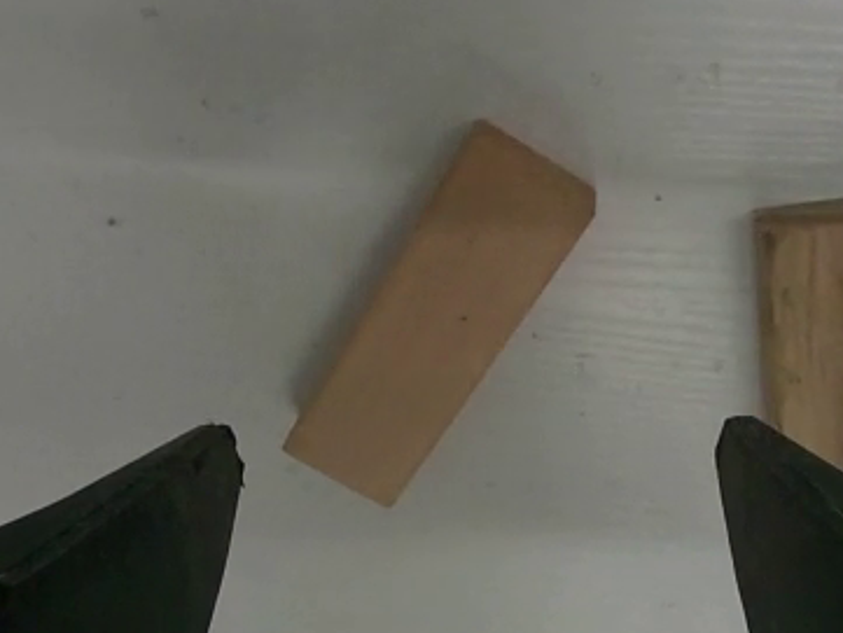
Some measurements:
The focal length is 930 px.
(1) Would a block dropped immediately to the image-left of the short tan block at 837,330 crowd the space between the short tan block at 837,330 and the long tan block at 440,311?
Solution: Yes
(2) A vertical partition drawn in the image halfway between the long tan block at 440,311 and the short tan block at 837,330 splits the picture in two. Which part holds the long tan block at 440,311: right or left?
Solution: Left
